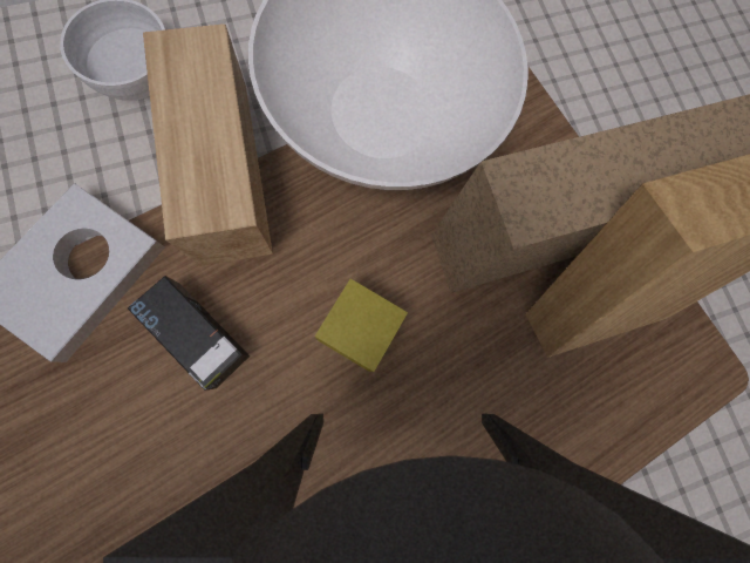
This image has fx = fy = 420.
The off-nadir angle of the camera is 13 degrees.
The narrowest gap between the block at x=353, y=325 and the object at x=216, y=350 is 3.3 cm.
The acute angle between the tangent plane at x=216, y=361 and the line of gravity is 90 degrees.
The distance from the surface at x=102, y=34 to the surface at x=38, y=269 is 13.2 cm.
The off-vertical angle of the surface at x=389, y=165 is 51 degrees.
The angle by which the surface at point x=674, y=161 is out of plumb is 90 degrees.
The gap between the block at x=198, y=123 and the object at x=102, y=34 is 0.5 cm.
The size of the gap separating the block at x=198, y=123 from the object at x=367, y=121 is 0.7 cm.
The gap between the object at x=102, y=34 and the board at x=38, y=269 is 4.9 cm.
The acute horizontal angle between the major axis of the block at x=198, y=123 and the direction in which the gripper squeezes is 79 degrees.
